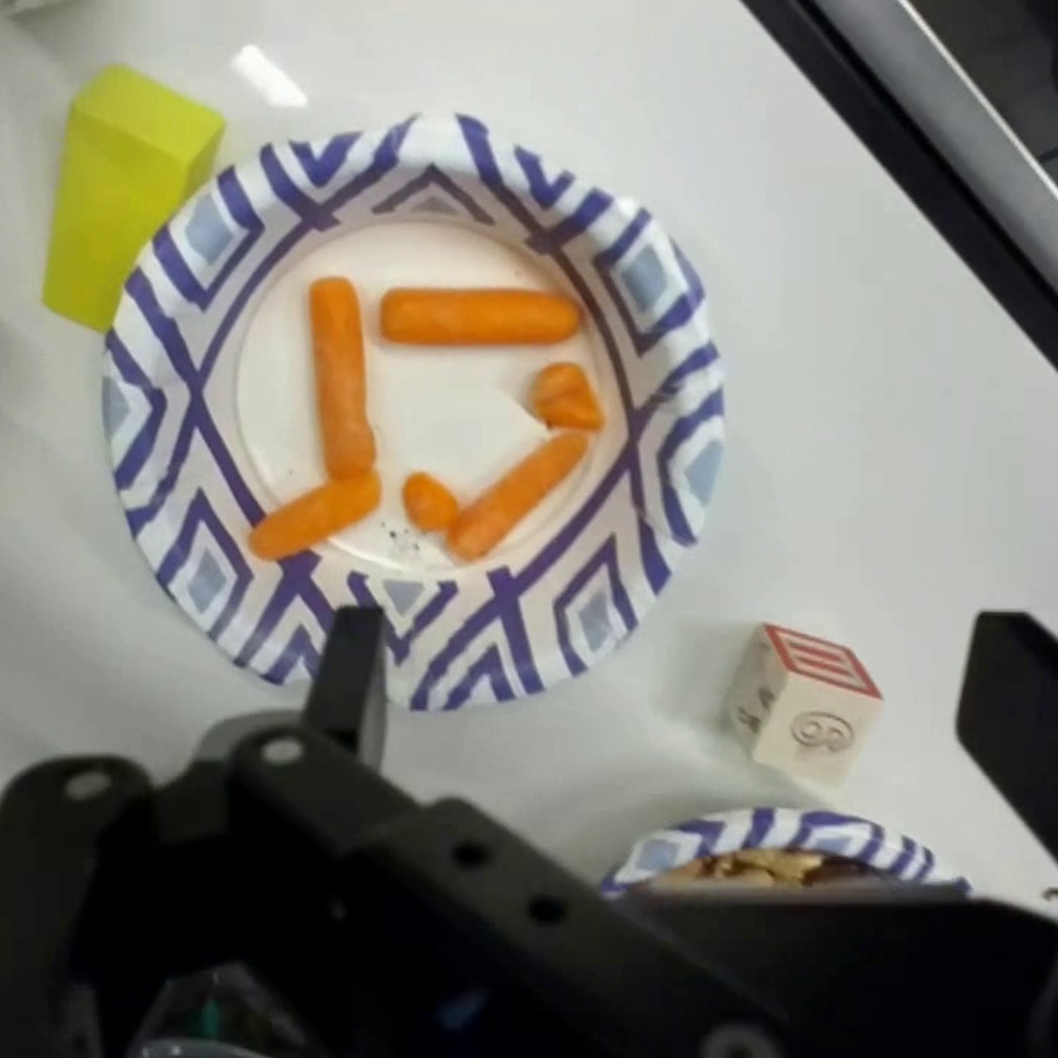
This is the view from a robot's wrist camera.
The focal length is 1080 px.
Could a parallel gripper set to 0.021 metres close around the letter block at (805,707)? No
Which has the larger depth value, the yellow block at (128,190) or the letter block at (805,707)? The letter block
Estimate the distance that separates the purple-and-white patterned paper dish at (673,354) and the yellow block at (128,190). 0.136 metres
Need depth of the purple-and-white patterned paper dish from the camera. 0.252 metres
